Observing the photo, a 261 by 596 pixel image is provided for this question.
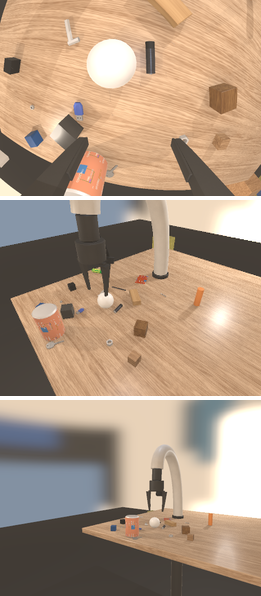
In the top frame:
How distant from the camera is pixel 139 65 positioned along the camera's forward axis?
194 millimetres

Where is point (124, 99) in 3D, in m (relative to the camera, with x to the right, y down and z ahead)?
(-0.010, 0.003, 0.211)

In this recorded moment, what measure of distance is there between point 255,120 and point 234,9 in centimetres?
29.7

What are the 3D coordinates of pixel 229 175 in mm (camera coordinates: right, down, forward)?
(365, 286, 292)

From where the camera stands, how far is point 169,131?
229 millimetres

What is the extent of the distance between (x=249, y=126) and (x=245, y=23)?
268 mm

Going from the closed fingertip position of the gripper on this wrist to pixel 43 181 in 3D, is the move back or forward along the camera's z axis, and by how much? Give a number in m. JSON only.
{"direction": "back", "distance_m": 0.053}

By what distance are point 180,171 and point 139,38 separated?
31.9 cm

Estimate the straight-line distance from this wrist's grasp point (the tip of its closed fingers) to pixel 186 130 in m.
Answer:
0.17

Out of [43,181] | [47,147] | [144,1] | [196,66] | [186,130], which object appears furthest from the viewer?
[47,147]

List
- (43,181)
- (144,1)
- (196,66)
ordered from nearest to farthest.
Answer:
1. (43,181)
2. (144,1)
3. (196,66)

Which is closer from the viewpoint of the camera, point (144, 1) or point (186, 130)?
point (144, 1)

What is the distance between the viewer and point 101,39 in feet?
0.60

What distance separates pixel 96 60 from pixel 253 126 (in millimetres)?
433

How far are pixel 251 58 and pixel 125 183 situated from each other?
44.2 cm

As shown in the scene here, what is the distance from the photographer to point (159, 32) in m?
0.18

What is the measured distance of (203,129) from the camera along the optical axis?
228 mm

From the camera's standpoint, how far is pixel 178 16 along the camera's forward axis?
14.8 cm

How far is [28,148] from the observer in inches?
10.19

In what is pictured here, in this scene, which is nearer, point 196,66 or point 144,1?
point 144,1

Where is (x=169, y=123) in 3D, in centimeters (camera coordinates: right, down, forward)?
(7.3, 4.7, 22.4)

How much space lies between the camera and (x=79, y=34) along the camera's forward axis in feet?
0.59

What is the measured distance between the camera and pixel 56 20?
169 millimetres

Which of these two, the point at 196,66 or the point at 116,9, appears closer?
the point at 116,9

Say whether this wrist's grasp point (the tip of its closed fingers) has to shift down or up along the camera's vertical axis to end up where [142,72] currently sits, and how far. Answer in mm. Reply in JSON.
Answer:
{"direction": "up", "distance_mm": 79}

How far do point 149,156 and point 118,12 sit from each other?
28.3 cm

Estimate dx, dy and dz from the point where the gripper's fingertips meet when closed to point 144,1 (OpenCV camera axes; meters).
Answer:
(0.024, -0.196, 0.063)
